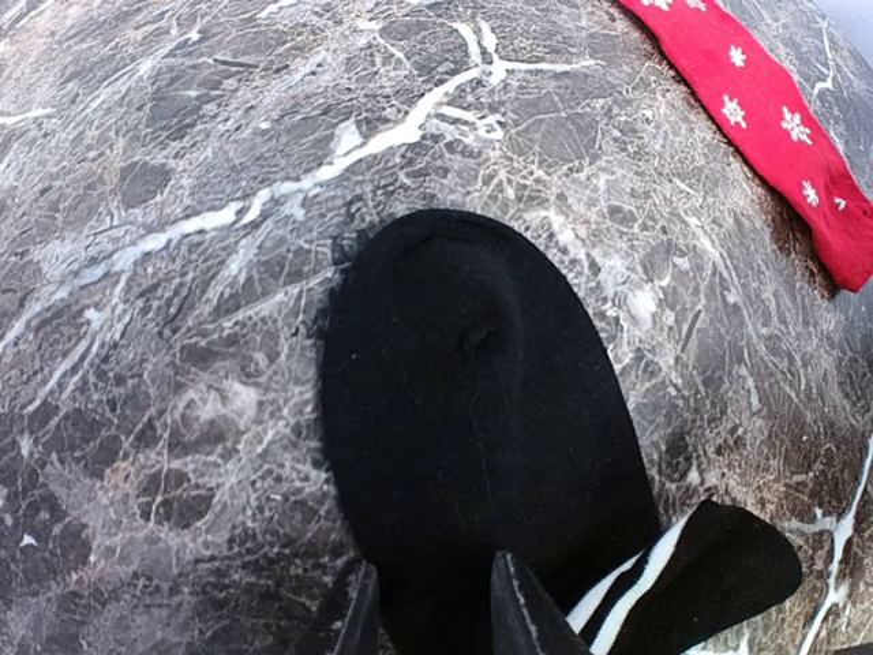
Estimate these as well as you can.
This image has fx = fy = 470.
If a cursor that belongs on the red snowflake sock near (744, 88) sat on the black sock near (480, 437) instead, which way would it be off, right or left? Format: JSON

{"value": "left"}

In the camera's view, should the gripper head left or right to get from the red snowflake sock near (744, 88) to the black sock near (480, 437)? Format: JSON

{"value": "left"}

